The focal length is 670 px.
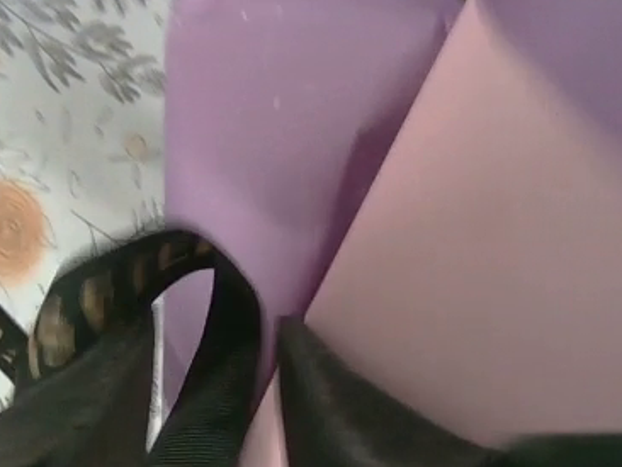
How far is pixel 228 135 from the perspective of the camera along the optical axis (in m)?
0.182

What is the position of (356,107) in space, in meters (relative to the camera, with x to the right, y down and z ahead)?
(0.011, -0.033, 0.177)

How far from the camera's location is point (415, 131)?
0.117 metres

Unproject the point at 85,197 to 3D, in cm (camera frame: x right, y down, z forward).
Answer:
(-9.3, -1.5, 26.8)

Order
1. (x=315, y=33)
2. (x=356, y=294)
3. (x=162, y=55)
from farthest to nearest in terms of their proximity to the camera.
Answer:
(x=162, y=55), (x=315, y=33), (x=356, y=294)

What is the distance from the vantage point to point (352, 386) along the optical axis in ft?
0.328

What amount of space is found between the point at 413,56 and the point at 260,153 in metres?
0.046

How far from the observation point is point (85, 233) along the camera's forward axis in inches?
10.61

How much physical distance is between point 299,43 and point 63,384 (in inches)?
4.39

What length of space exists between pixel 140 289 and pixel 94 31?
162 mm

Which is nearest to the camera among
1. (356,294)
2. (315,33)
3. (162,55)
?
(356,294)

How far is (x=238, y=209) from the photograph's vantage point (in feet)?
0.601

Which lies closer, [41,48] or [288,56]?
[288,56]

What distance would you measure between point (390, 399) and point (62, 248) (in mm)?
214

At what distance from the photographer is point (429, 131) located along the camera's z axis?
0.114 meters

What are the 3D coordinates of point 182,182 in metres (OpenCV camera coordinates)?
(-0.037, -0.015, 0.189)

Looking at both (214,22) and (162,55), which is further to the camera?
(162,55)

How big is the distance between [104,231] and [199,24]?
0.395 ft

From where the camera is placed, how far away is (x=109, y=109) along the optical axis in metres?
0.260

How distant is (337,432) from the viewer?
0.268 feet

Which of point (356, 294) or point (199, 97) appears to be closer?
point (356, 294)

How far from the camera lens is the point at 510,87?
0.106 metres

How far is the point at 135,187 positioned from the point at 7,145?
67 millimetres
